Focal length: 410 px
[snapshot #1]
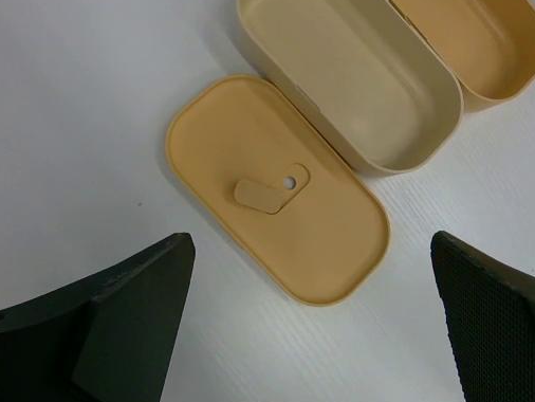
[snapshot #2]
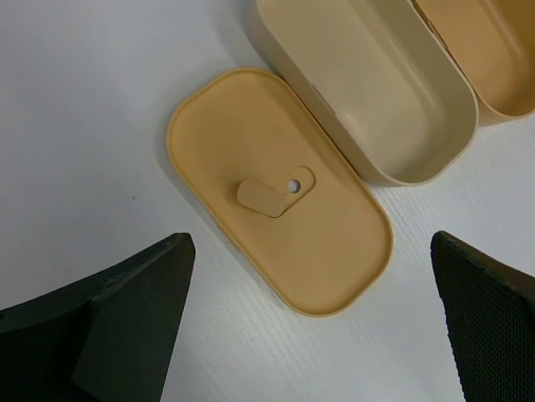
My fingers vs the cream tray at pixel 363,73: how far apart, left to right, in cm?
right by 4.2 cm

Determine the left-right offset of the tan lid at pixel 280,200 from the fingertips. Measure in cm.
left by 2.0 cm

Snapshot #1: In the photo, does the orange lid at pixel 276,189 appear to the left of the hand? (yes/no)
yes

